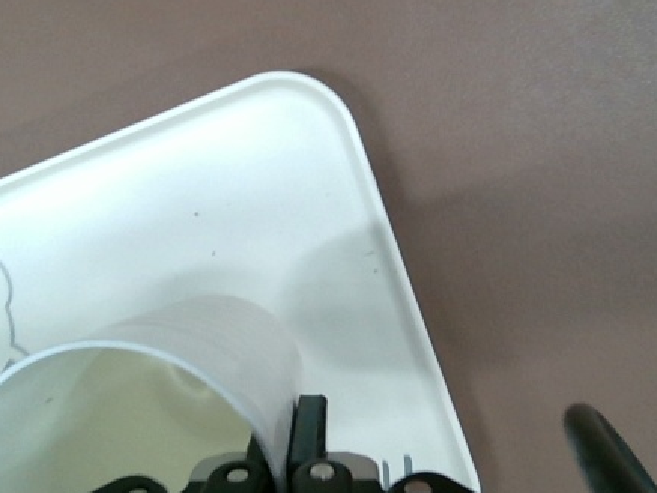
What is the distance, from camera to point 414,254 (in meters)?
0.249

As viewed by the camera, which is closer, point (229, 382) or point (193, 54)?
point (229, 382)

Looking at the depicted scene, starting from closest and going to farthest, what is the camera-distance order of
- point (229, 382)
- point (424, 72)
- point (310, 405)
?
point (229, 382), point (310, 405), point (424, 72)

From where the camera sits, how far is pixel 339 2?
0.768 ft

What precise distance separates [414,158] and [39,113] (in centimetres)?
17.3

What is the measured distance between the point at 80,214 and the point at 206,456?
0.129 m

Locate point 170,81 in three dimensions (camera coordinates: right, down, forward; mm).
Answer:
(-69, -72, 252)

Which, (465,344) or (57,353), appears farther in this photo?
(465,344)

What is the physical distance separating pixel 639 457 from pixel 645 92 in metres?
0.152

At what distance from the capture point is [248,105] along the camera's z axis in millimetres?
244

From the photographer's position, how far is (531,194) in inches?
9.29

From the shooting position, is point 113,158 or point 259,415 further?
point 113,158

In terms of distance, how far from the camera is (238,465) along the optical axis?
0.123 meters

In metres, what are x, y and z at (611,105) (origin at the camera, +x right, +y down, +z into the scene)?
(0.111, -0.055, 0.224)

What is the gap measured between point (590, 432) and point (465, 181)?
0.112 m

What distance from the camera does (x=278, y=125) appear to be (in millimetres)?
244

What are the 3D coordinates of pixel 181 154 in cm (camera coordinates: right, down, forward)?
(-6.5, -4.1, 25.4)

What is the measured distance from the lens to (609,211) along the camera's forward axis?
232 mm

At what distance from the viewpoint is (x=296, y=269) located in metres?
0.256

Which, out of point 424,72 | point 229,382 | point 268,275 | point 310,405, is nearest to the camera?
point 229,382

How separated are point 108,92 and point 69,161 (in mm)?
36

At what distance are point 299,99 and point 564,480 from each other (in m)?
0.200

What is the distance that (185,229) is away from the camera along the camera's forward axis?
26.1 centimetres
